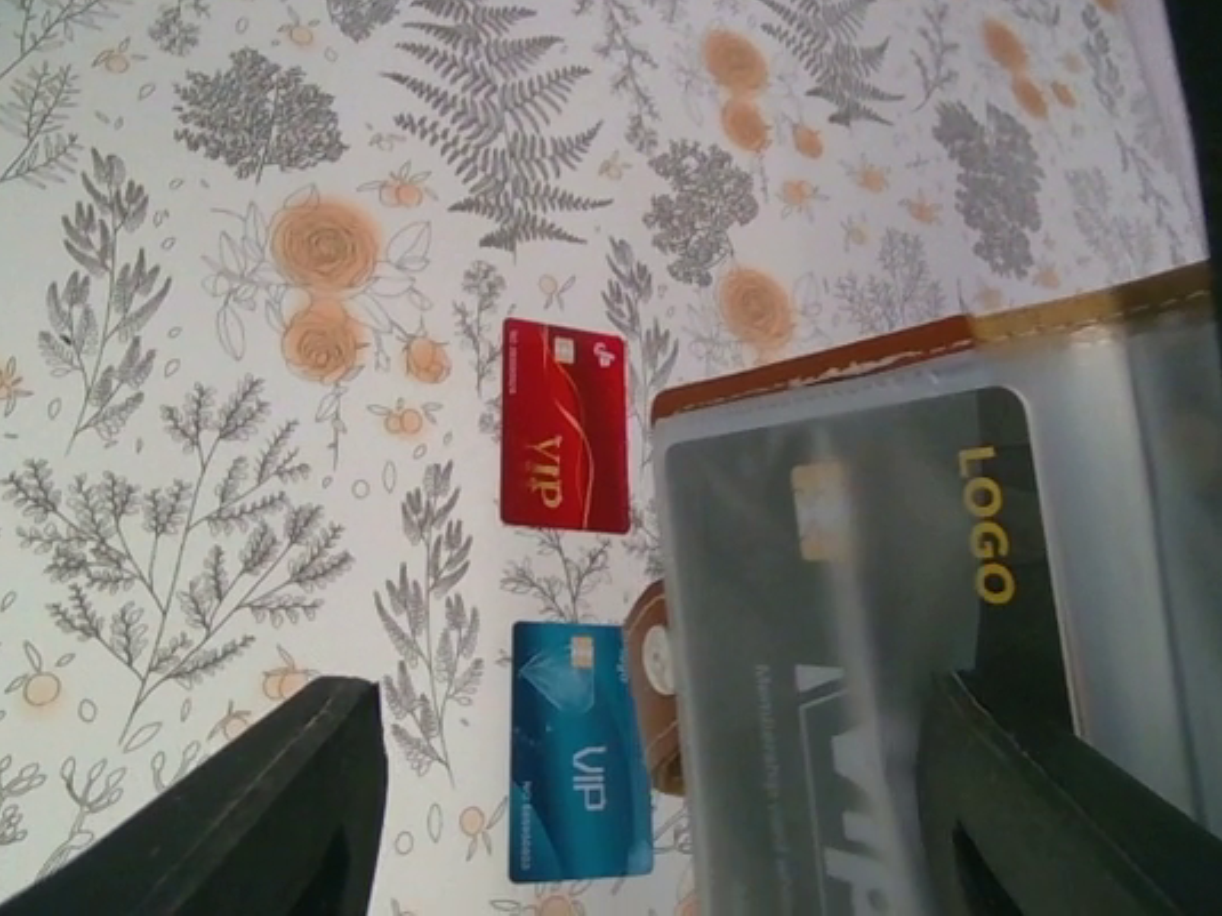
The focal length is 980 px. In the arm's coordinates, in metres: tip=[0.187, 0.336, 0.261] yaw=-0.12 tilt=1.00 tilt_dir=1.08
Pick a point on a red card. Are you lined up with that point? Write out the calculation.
Red card: pixel (567, 460)
Going straight down, the gripper lands at: (262, 814)
Gap right in the image ≈ 0.092 m
Gap up in the image ≈ 0.130 m
Image right, in the arm's axes = (cos(yaw), sin(yaw)) = (cos(-0.12), sin(-0.12)) = (0.993, -0.120)
Image up, in the arm's axes = (-sin(yaw), cos(yaw)) = (0.120, 0.993)
Move = gap right * image right + gap up * image up = 0.092 * (0.993, -0.120) + 0.130 * (0.120, 0.993) = (0.107, 0.118) m
New position = tip + move = (0.187, 0.336) + (0.107, 0.118) = (0.294, 0.454) m
Distance to move = sqrt(0.107^2 + 0.118^2) = 0.159 m
Lined up (within 0.02 m)? 0.159 >= 0.02, so no
